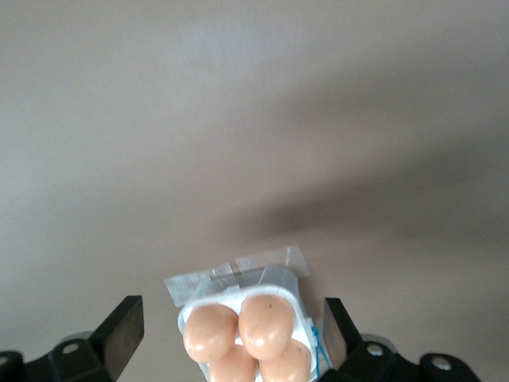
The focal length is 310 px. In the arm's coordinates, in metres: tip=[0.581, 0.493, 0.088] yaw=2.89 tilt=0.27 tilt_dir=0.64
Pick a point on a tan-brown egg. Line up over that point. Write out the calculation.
Tan-brown egg: at (235, 366)
Going straight down, the gripper lands at: (261, 229)
Gap right in the image ~ -0.014 m
Gap up in the image ~ -0.101 m
Image right, in the arm's axes = (cos(yaw), sin(yaw)) = (cos(2.89), sin(2.89)) = (-0.969, 0.249)
Image up, in the arm's axes = (-sin(yaw), cos(yaw)) = (-0.249, -0.969)
Move = gap right * image right + gap up * image up = -0.014 * (-0.969, 0.249) + (-0.101) * (-0.249, -0.969) = (0.039, 0.094) m
New position = tip + move = (0.581, 0.493) + (0.039, 0.094) = (0.620, 0.587) m
Length of the move = sqrt(0.039**2 + 0.094**2) = 0.102 m
Lined up before the move (within 0.02 m)? 0.102 >= 0.02, so no
